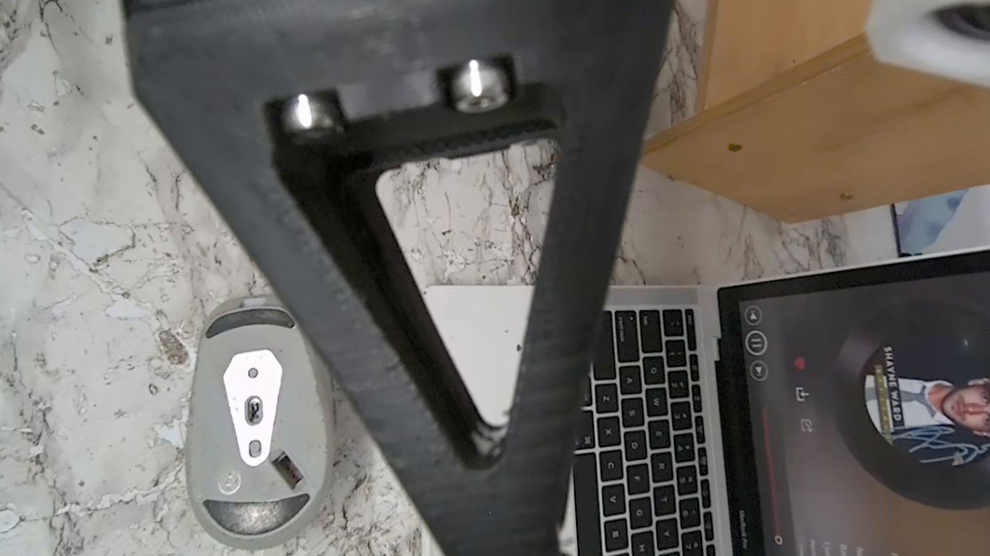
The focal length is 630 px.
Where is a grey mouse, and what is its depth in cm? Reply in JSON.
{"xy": [258, 414], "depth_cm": 28.7}
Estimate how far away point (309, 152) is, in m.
0.08
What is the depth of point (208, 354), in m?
0.29
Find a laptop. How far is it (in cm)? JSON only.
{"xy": [868, 508], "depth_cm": 35.1}
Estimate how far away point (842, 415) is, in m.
0.36
